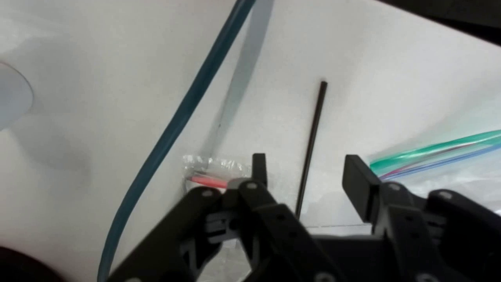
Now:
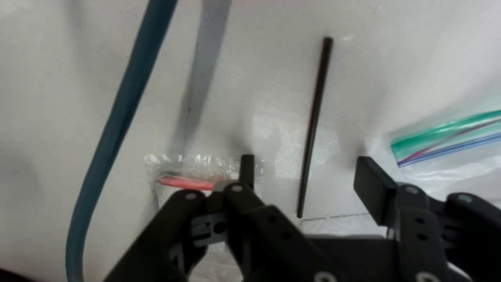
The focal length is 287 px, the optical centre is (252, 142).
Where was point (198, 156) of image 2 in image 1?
[224, 160]
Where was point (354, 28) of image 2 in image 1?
[342, 77]
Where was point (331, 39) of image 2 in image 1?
[326, 82]
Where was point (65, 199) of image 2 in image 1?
[109, 191]
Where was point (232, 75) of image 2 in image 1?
[255, 102]
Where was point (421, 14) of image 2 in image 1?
[387, 71]
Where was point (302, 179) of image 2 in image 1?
[300, 189]
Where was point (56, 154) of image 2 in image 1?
[113, 152]
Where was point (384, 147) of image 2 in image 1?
hidden
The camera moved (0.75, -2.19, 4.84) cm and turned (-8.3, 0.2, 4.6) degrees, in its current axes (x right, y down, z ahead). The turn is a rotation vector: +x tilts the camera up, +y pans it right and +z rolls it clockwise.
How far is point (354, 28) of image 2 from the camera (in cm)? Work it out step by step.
In image 1: (342, 77)
Lens distortion: small
With the camera's turn undone = (342, 77) rotated by (8.3, -0.2, -4.6) degrees = (338, 24)
Shift in x = 338 - 354 = -16 px
Pixels from centre = 338 - 252 = 86 px
Depth = (focal length · move right - pixels from centre · move ahead) / shift = (287 · 0.75 - 86 · 4.84) / (-16) = (215.25 - 416.24) / (-16) = -200.99 / (-16) = 12.6 cm
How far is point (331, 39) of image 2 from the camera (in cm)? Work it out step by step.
In image 1: (326, 82)
Lens distortion: small
With the camera's turn undone = (326, 82) rotated by (8.3, -0.2, -4.6) degrees = (321, 31)
Shift in x = 321 - 331 = -10 px
Pixels from centre = 321 - 252 = 69 px
Depth = (focal length · move right - pixels from centre · move ahead) / shift = (287 · 0.75 - 69 · 4.84) / (-10) = (215.25 - 333.96) / (-10) = -118.71 / (-10) = 11.9 cm
